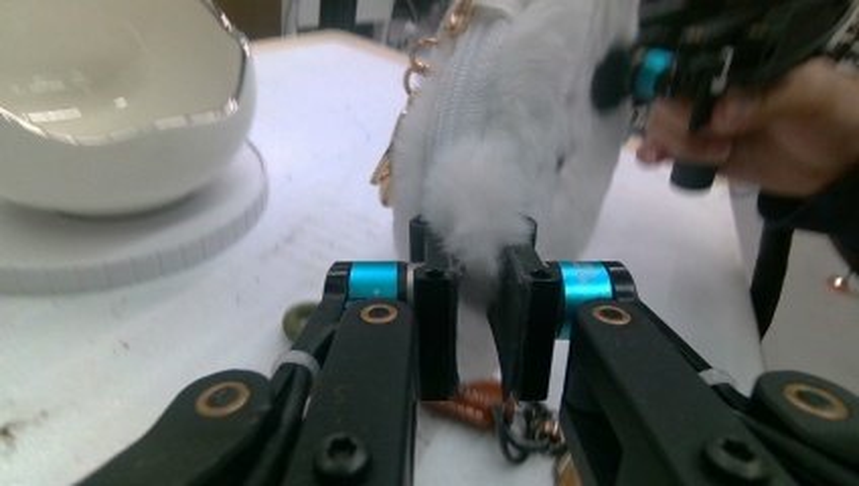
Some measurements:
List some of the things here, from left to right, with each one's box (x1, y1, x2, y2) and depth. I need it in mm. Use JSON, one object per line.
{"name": "white ceramic bowl", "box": [0, 0, 255, 217], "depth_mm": 250}
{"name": "round white trivet", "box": [0, 144, 267, 294], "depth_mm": 185}
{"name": "green round object", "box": [282, 302, 318, 342], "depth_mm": 194}

